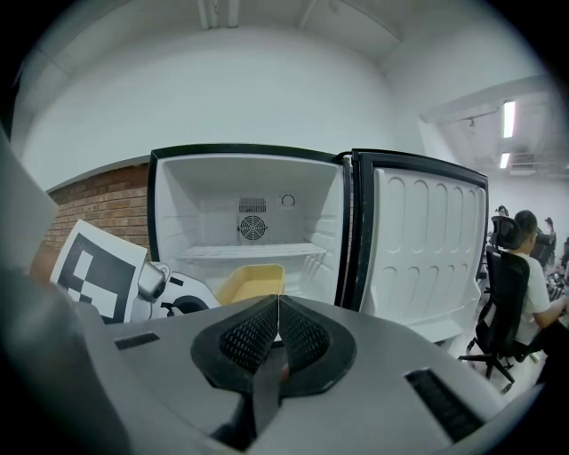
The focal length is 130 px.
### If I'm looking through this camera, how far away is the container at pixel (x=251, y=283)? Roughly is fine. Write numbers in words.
Twenty-seven centimetres.

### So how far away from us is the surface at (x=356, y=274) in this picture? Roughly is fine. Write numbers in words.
Twenty-four centimetres.

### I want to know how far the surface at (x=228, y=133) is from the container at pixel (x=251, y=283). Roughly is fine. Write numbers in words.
Seventy centimetres.

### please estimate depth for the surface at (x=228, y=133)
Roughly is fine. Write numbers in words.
Fifty-seven centimetres.

